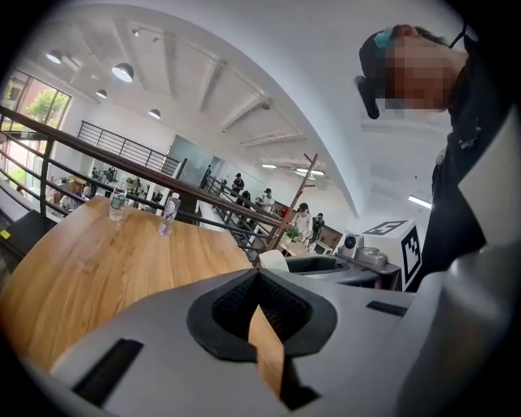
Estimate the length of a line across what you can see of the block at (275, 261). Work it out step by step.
Real size ≈ 2.6 cm
Edges: (260, 261), (286, 261)
Size in the image = 286 - 260 = 26 px
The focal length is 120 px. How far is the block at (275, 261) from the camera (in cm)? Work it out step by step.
Depth = focal length · real size / size in the image = 120 · 2.6 / 26 = 12.0 cm
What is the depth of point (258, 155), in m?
5.64
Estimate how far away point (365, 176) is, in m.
2.44
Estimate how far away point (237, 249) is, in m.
0.81
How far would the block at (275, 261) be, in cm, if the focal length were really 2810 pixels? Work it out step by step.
Depth = focal length · real size / size in the image = 2810 · 2.6 / 26 = 281.0 cm
